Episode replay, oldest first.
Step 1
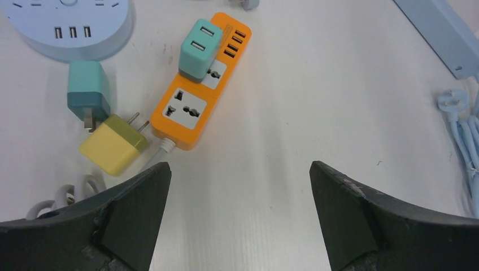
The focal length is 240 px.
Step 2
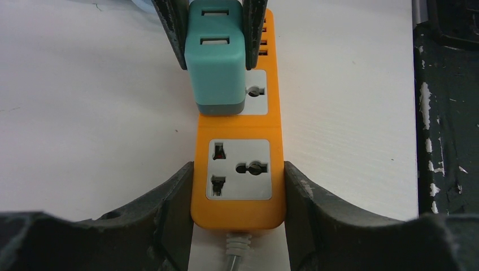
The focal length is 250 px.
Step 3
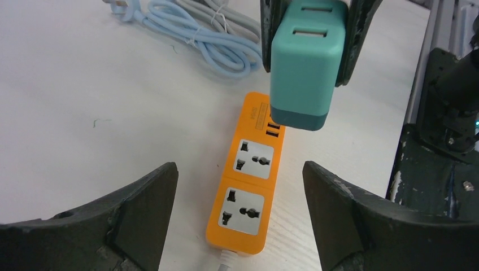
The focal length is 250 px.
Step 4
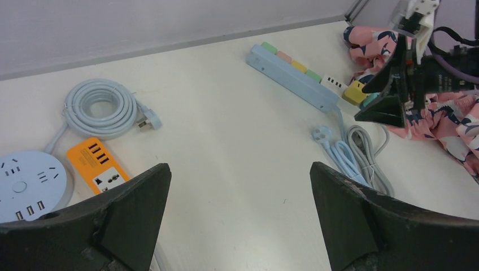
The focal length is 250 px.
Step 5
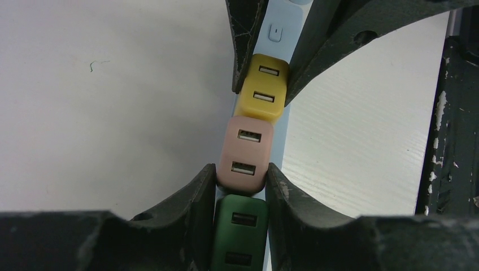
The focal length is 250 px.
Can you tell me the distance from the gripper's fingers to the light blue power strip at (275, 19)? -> 14 centimeters.
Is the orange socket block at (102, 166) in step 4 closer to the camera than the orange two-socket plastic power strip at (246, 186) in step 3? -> No.
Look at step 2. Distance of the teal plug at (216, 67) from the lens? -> 10 centimeters.
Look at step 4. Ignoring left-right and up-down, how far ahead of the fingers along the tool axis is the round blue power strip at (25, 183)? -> 8 centimeters.
